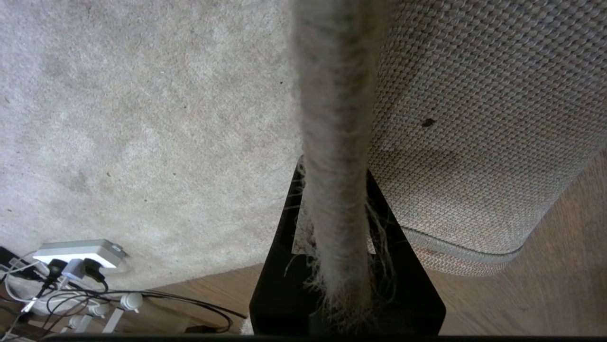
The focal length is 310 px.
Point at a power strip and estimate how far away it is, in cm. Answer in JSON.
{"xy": [80, 254], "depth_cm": 53.6}
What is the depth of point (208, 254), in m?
0.531
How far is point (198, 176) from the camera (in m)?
0.372
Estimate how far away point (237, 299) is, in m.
0.707
